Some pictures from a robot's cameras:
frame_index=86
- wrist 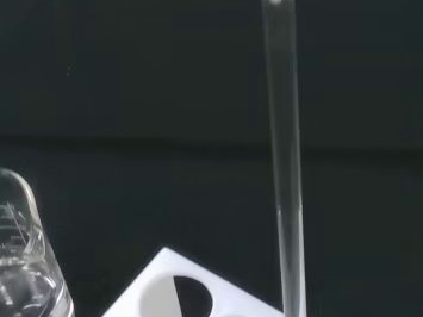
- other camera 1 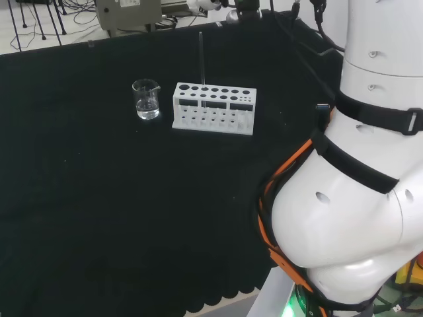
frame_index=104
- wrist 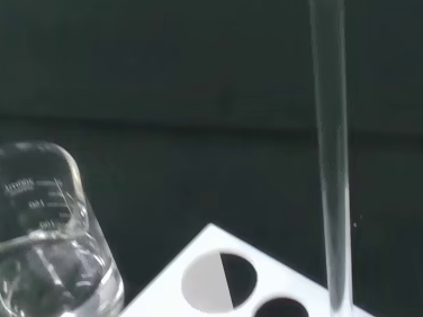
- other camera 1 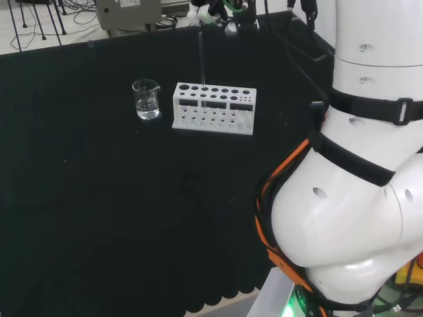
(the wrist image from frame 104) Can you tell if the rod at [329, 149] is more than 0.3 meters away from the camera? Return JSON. {"value": false}
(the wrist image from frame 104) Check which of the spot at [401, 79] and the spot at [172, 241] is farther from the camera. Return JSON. {"value": "spot at [401, 79]"}
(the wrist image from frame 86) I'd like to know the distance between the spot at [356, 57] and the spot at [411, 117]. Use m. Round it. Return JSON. {"value_m": 0.07}
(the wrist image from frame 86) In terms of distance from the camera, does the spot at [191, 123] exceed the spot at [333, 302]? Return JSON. {"value": true}
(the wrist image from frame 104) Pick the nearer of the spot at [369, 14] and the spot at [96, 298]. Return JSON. {"value": "spot at [96, 298]"}
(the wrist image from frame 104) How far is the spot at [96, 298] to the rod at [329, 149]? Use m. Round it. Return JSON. {"value_m": 0.20}
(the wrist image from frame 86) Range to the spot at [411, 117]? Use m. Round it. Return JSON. {"value_m": 0.50}
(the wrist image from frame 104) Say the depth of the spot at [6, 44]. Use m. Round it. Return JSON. {"value_m": 0.59}
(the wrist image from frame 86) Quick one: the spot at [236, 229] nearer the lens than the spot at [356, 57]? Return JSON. {"value": true}
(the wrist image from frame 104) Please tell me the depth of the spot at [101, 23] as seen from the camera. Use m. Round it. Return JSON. {"value_m": 0.59}
